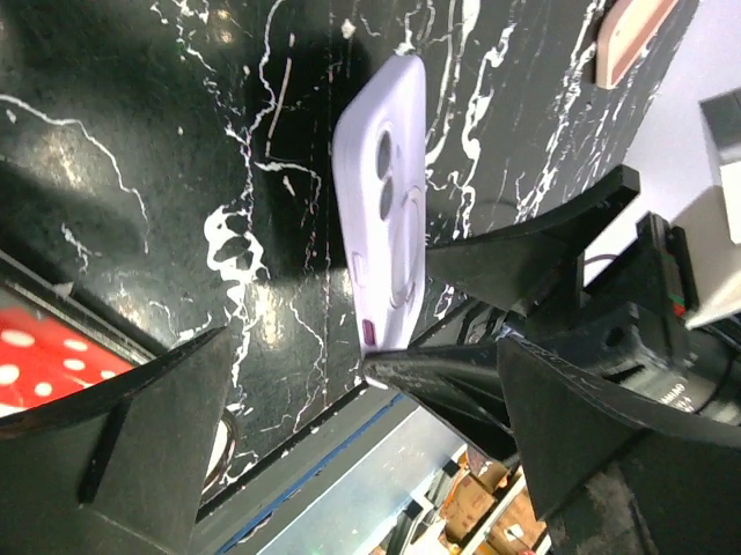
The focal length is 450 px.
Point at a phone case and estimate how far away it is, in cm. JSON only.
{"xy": [379, 133], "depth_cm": 14.2}
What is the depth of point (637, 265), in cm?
17.7
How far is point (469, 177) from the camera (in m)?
0.306
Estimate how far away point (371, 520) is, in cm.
64.6
